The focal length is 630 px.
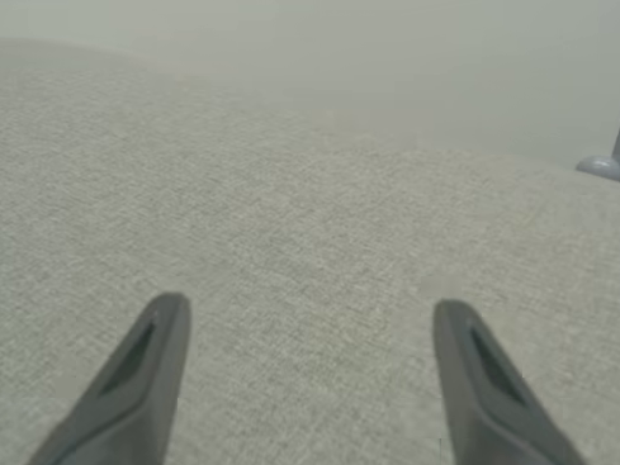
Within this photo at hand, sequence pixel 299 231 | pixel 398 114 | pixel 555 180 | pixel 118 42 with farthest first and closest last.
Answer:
pixel 118 42 → pixel 398 114 → pixel 555 180 → pixel 299 231

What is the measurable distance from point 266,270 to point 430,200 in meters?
0.09

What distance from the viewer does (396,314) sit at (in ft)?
0.63

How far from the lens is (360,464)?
145mm

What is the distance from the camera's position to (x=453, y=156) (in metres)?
0.31

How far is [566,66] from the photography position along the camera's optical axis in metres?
0.53

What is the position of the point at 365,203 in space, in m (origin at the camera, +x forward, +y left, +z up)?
(0.255, -0.023, 0.012)

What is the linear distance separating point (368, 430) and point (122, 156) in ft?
0.63

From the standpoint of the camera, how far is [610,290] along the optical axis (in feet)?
0.67

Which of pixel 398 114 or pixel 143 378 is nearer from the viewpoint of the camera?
pixel 143 378

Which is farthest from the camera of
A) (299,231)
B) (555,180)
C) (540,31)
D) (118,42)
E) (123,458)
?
(118,42)

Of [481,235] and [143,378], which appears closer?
[143,378]

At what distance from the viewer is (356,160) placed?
0.29 meters

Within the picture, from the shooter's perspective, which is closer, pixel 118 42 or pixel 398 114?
pixel 398 114

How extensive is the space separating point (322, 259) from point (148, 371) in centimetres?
13.5

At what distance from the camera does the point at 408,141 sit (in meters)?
0.33

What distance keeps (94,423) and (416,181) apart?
217 millimetres

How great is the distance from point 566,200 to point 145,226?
6.97 inches

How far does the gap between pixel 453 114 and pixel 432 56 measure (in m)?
0.06

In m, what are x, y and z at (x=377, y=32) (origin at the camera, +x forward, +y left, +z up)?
(0.620, -0.066, 0.196)

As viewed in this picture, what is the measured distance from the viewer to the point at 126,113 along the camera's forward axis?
343mm

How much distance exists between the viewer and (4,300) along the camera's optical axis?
0.656 feet

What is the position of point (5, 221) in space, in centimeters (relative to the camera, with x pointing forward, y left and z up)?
(24.2, 11.9, 0.4)
